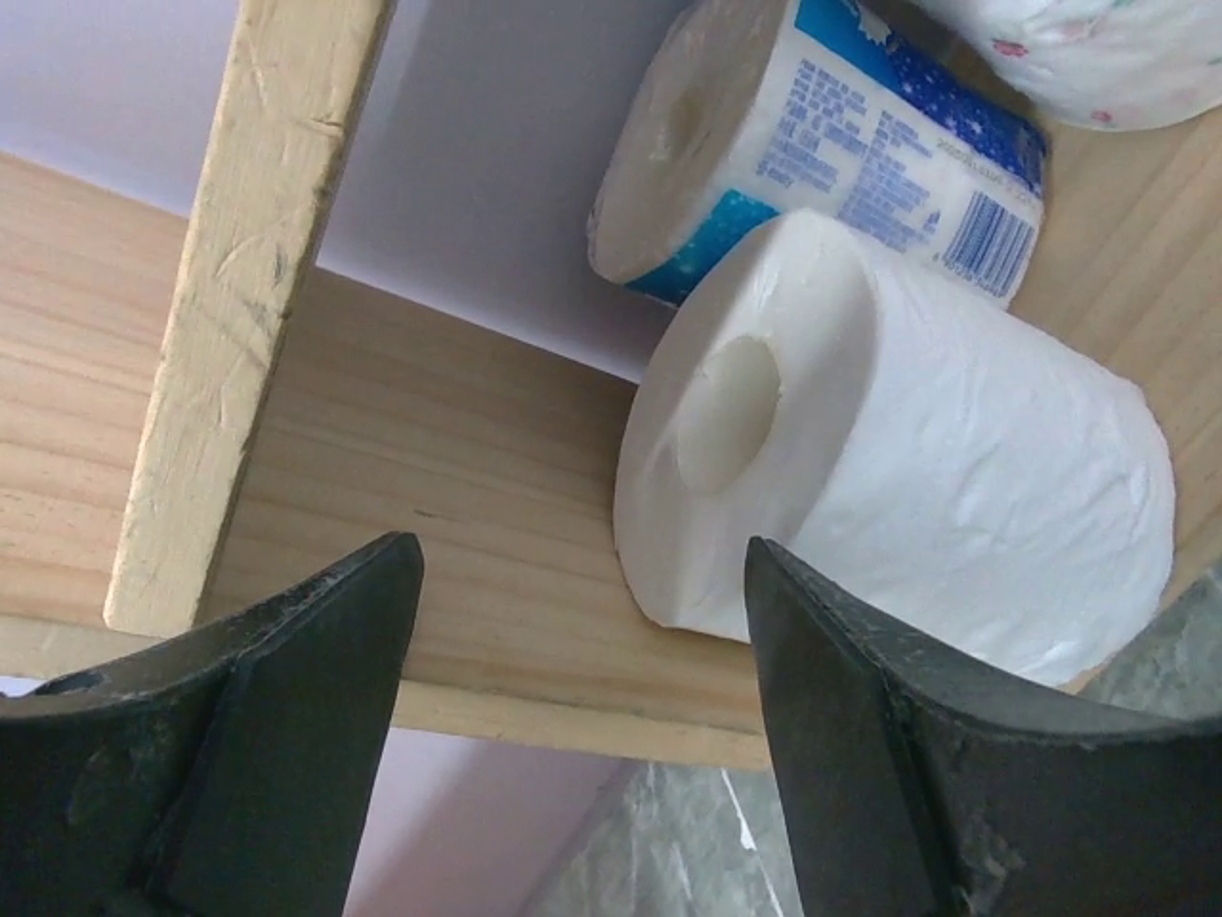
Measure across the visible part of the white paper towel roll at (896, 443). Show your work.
Physical size: about 13.3 cm
Edge pixels: (635, 406), (1170, 482)
Size in the image = sqrt((1170 - 635)^2 + (482 - 406)^2) = 540 px
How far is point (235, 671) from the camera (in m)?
0.079
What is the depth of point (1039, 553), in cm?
16.2
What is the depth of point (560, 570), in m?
0.184
